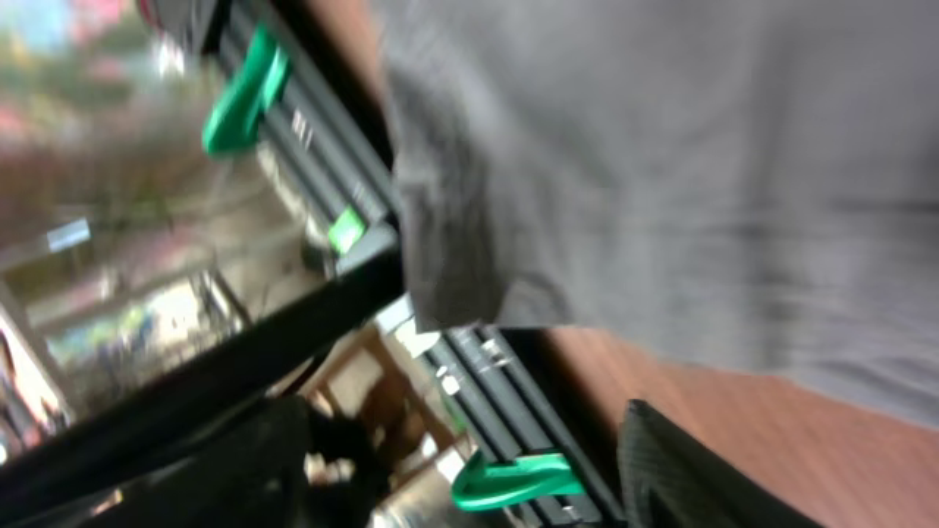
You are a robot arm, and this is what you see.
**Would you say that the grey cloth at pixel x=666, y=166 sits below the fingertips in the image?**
no

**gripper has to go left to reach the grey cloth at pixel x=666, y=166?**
no

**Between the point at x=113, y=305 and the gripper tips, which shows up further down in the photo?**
the gripper tips

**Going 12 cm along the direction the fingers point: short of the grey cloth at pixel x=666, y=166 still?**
no

